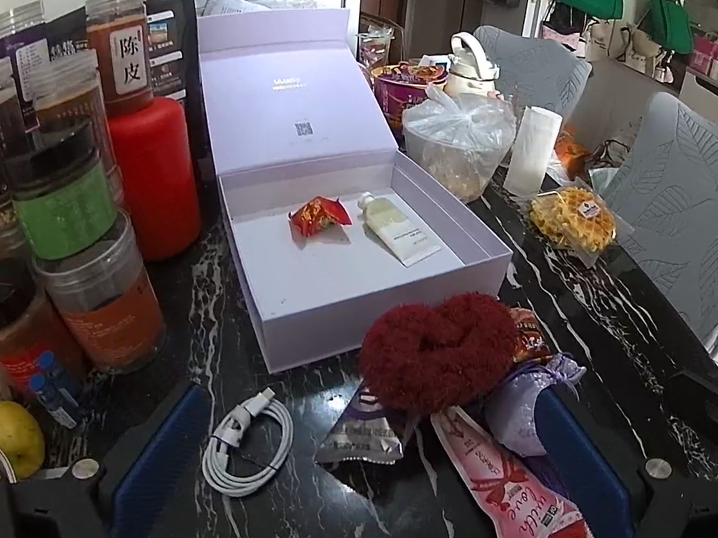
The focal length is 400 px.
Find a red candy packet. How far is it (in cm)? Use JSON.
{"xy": [322, 213], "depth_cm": 40.6}
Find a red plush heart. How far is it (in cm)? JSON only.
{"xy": [425, 360], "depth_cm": 21.3}
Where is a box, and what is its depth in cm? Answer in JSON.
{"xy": [296, 123], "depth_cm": 44.9}
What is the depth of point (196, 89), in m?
0.42
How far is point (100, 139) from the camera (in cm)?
24.0
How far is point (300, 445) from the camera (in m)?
0.25
